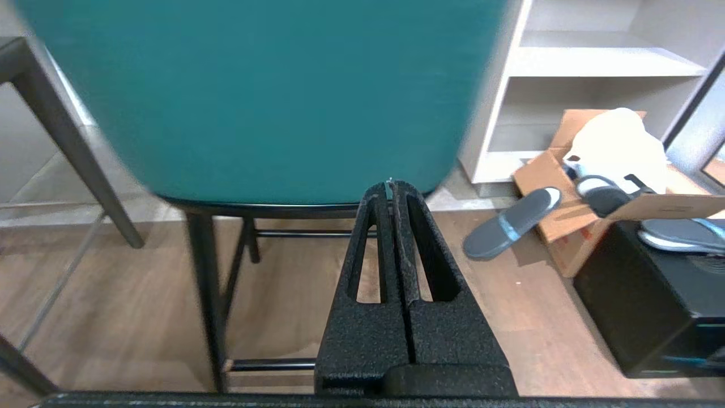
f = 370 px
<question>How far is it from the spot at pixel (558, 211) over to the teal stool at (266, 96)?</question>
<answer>88.9 centimeters.</answer>
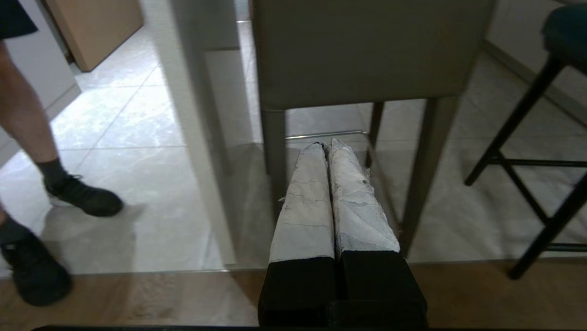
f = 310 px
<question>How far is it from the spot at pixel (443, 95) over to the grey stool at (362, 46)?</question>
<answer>19.4 centimeters.</answer>
